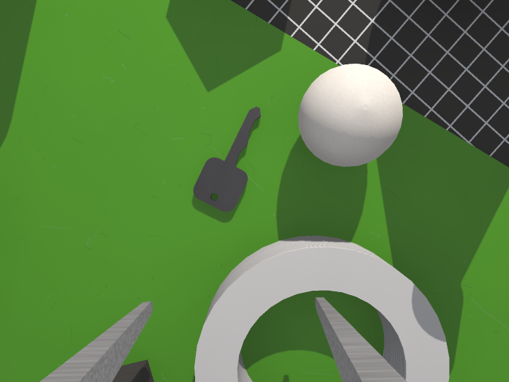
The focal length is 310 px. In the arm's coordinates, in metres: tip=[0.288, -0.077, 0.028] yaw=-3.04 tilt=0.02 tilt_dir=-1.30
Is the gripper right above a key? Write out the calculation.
Key: pixel (226, 171)
Going straight down, the gripper lands at: (235, 296)
Gap right in the picture: about -0.004 m
Gap up in the picture: about 0.055 m
Picture right, in the arm's axes = (cos(yaw), sin(yaw)) = (cos(-3.04), sin(-3.04)) = (-0.995, -0.101)
Picture up, in the arm's axes = (-sin(yaw), cos(yaw)) = (0.101, -0.995)
Move = gap right * picture right + gap up * picture up = -0.004 * (-0.995, -0.101) + 0.055 * (0.101, -0.995) = (0.010, -0.054) m
Goal = tip + move = (0.288, -0.077) + (0.010, -0.054) = (0.298, -0.131) m
Distance to move = sqrt(0.010^2 + (-0.054)^2) = 0.055 m
Lined up (within 0.02 m)? 0.055 >= 0.02, so no
